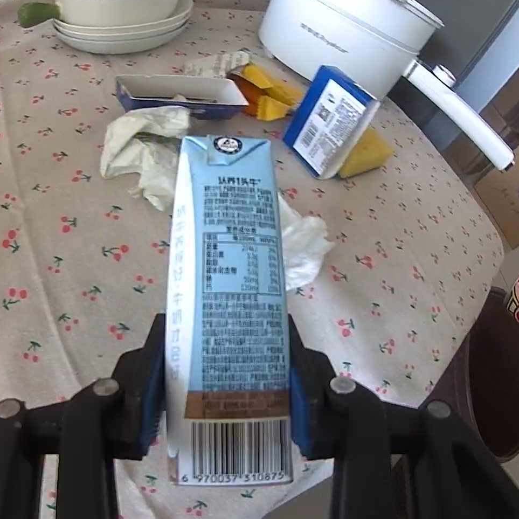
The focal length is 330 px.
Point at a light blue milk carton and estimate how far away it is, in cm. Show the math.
Pixel: (229, 274)
Opposite edges: (165, 312), (287, 309)
Apparent size = √((287 - 165)² + (312 - 309)²) = 122 px
Physical size ≈ 3.9 cm
Depth = focal length · physical size / apparent size = 330 · 3.9 / 122 = 10.5 cm
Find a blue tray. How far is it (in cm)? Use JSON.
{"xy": [180, 93], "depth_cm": 23.5}
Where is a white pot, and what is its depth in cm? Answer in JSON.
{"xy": [350, 23], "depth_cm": 30.2}
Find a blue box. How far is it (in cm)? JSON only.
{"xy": [331, 120], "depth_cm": 25.8}
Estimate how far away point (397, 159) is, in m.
0.37
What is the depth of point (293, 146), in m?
0.30
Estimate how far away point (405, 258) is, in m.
0.28
